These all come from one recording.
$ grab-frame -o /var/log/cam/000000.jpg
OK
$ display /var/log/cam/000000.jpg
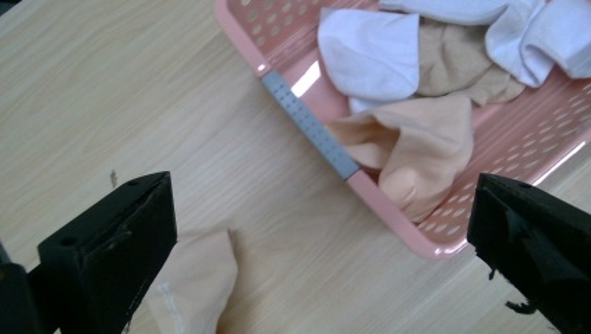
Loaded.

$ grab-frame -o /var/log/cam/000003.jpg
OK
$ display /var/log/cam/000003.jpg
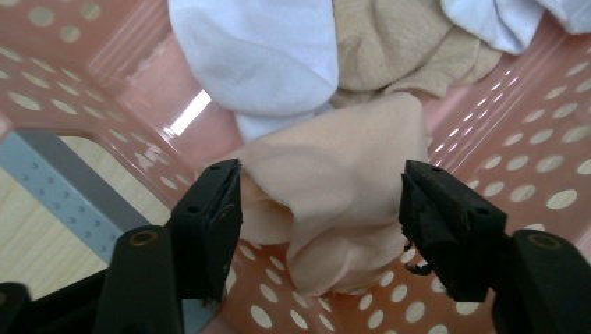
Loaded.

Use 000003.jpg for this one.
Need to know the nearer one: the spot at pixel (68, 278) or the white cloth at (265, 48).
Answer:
The white cloth at (265, 48)
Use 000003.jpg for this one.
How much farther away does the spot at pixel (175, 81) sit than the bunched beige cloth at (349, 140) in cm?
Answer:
4.3 centimetres
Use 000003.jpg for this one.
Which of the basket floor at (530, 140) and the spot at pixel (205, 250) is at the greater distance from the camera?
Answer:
The basket floor at (530, 140)
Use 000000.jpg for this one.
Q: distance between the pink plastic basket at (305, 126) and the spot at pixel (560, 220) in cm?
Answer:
12.8 centimetres
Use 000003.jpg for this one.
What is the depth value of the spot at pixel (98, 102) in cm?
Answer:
14.3 centimetres
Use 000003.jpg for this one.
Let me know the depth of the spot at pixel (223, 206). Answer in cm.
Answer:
7.8 centimetres
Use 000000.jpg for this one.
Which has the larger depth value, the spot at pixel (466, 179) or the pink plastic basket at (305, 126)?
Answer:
The spot at pixel (466, 179)
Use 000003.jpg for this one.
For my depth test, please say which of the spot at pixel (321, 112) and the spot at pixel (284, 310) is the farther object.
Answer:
The spot at pixel (321, 112)
